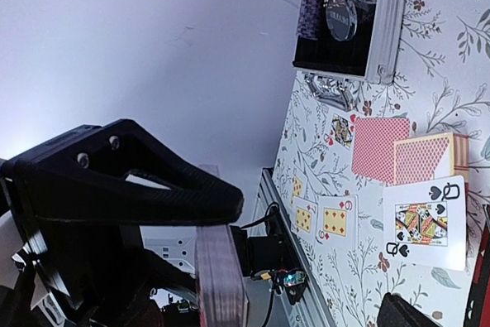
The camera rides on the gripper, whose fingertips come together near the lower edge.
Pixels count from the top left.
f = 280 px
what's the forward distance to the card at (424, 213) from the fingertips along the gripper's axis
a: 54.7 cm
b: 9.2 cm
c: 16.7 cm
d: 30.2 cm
b: 9.2 cm
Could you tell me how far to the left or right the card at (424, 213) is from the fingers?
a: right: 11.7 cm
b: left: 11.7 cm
a: right: 11.7 cm
